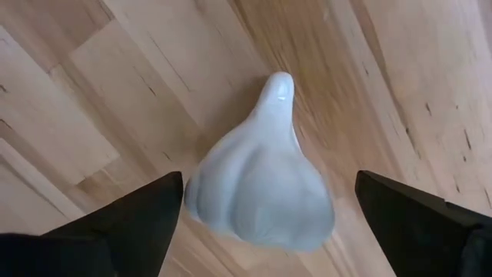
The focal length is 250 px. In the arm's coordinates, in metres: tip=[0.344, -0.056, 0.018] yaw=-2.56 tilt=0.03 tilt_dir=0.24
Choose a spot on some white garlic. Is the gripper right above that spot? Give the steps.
White garlic: pixel (261, 192)
Where the gripper would land: (275, 181)
Error right in the picture ≈ -0.006 m
Error up in the picture ≈ 0.000 m
Picture right, in the arm's axes = (cos(yaw), sin(yaw)) = (cos(-2.56), sin(-2.56)) = (-0.836, -0.549)
Picture up, in the arm's axes = (-sin(yaw), cos(yaw)) = (0.549, -0.836)
Move = error right × picture right + error up × picture up = -0.006 × (-0.836, -0.549) + 0.000 × (0.549, -0.836) = (0.005, 0.003) m
Target = tip + move = (0.344, -0.056) + (0.005, 0.003) = (0.349, -0.053) m
Length of the move = √(0.005² + 0.003²) = 0.006 m
Lined up (within 0.02 m)? 0.006 < 0.02, so yes
